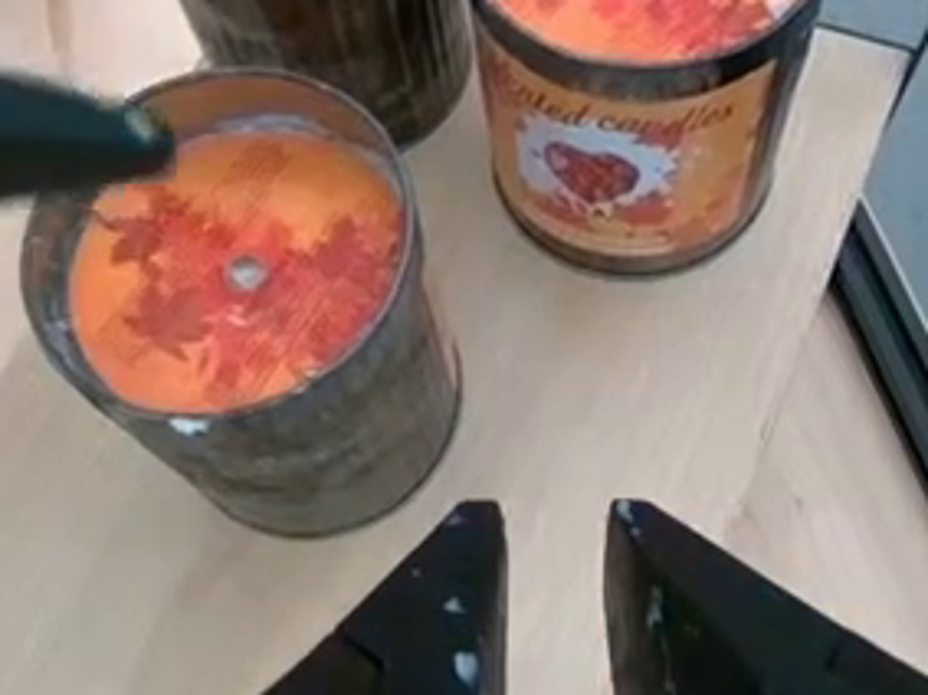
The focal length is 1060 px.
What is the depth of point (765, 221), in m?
0.285
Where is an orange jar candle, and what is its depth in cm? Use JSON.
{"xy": [224, 283], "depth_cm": 19.8}
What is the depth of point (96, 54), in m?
0.525
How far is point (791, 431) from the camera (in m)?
0.411
